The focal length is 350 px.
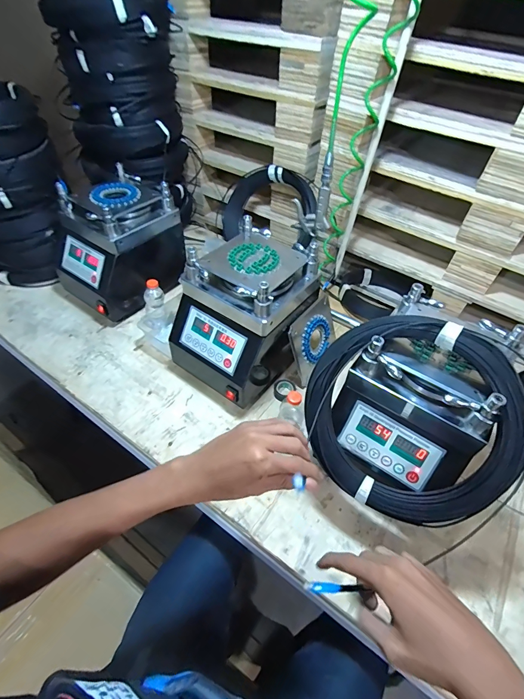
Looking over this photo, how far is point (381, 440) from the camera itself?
0.577 metres

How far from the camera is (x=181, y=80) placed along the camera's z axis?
1.125 m

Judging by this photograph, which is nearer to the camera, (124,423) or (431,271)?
(124,423)

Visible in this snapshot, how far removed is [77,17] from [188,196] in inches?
20.09

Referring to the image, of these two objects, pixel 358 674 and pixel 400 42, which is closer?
pixel 358 674

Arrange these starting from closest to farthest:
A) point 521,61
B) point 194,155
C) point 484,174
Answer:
point 521,61 < point 484,174 < point 194,155

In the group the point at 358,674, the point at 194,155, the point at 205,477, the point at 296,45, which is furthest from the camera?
the point at 194,155

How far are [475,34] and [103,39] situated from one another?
102.1cm

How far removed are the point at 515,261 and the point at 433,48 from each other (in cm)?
51.6

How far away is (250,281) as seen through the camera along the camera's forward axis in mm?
662

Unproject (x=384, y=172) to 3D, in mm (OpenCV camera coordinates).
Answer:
(325, -468, 922)

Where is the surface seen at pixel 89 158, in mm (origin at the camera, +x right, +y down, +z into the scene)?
(-531, -590, 1087)

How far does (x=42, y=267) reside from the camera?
1.019 m

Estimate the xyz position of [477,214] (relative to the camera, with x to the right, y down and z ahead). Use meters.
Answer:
(0.533, -0.332, 0.851)

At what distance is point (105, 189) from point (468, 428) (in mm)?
950

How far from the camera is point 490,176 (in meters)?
0.798

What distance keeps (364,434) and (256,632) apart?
88.8 centimetres

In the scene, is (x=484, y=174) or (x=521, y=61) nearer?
(x=521, y=61)

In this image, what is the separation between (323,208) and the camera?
2.525ft

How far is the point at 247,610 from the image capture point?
107.3cm

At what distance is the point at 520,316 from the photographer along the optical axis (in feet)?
2.944

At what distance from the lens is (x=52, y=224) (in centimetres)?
95.1

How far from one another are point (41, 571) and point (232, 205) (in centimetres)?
109.1
